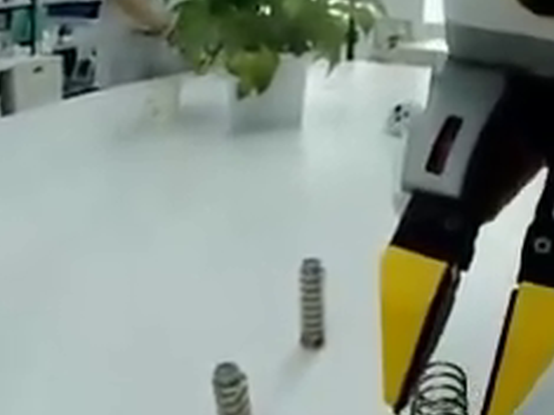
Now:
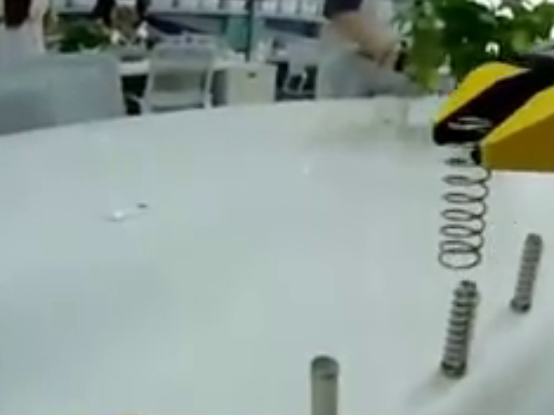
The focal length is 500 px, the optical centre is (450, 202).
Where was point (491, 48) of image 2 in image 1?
[263, 12]
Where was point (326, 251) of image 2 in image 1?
[89, 302]
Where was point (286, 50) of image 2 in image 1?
[73, 36]
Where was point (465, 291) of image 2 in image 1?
[231, 373]
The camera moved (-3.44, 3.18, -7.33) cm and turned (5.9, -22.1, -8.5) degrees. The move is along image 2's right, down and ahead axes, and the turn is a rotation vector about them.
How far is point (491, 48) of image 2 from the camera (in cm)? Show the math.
Same point in image 1: (263, 12)
Lens distortion: too large to triangulate
Depth ≈ 89.0 cm
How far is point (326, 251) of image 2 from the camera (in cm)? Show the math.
Same point in image 1: (89, 302)
Lens distortion: too large to triangulate
Depth ≈ 42.7 cm
